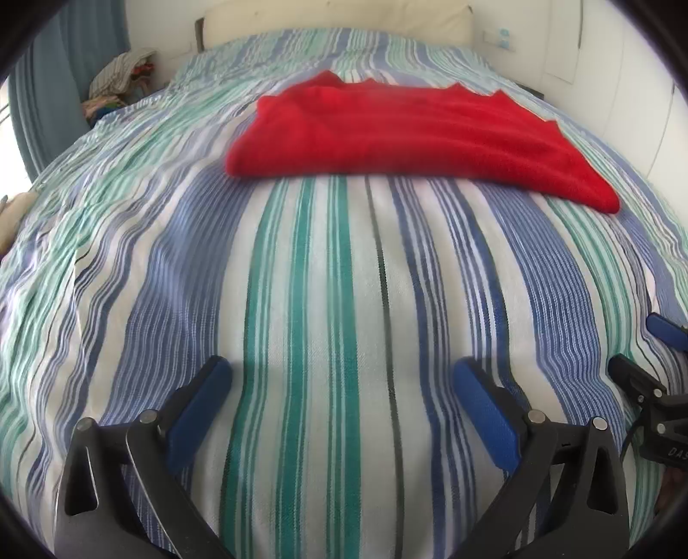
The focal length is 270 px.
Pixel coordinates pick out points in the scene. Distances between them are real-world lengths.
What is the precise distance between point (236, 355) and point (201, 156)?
0.200 m

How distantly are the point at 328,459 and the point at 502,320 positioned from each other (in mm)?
91

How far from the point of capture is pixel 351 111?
20.4 cm

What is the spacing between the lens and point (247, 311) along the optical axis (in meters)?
0.108

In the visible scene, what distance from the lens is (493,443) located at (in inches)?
2.43

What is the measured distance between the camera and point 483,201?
0.145m

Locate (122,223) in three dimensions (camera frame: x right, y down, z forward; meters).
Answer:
(-0.166, -0.047, 0.147)

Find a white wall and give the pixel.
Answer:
[623,86]

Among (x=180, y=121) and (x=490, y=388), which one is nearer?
(x=490, y=388)

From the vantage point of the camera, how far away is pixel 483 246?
126 millimetres

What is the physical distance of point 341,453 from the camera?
0.249 feet

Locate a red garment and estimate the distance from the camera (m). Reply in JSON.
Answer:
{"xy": [409, 133], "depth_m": 0.168}

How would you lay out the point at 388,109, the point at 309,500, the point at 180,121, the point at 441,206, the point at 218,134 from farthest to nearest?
the point at 180,121 > the point at 218,134 > the point at 388,109 > the point at 441,206 > the point at 309,500

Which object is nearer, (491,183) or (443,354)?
(443,354)

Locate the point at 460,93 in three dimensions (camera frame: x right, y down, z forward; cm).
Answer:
(17.1, -27.4, 27.9)

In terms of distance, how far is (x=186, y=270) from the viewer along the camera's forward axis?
0.393 feet

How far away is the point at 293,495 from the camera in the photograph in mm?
66

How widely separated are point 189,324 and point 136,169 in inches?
9.20

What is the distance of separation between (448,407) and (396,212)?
103 mm
